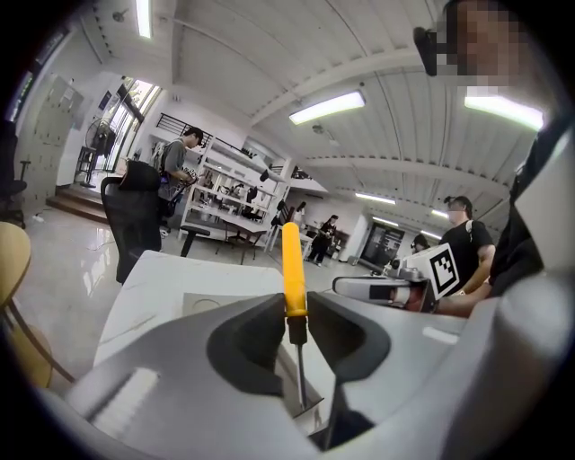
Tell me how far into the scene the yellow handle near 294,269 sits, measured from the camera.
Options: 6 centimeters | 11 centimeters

11 centimeters

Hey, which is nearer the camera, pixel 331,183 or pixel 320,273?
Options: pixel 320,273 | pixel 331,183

pixel 320,273

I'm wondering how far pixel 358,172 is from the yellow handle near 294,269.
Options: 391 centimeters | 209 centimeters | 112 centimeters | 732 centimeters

391 centimeters

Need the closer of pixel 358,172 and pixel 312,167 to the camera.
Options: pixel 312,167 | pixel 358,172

pixel 358,172

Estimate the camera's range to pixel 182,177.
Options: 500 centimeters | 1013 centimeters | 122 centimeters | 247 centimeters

122 centimeters

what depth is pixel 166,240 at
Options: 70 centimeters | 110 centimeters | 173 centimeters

173 centimeters

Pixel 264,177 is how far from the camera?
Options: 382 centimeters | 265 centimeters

265 centimeters

